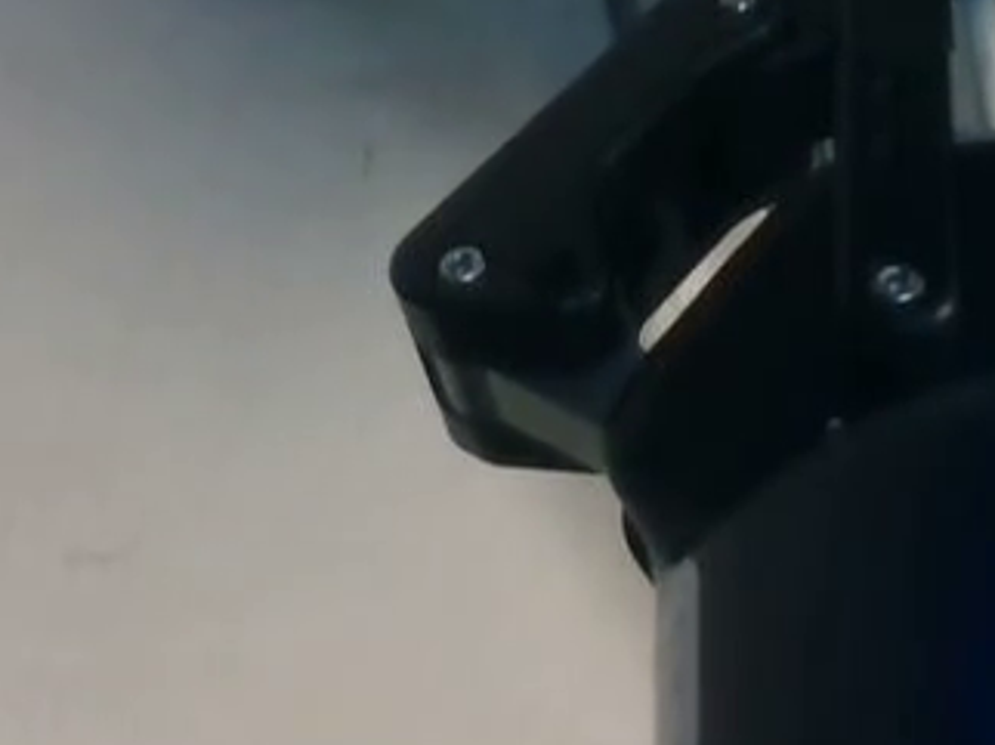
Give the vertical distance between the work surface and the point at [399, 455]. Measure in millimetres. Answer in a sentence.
Its height is 0mm.
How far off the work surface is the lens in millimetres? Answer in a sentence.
It's 463mm up.
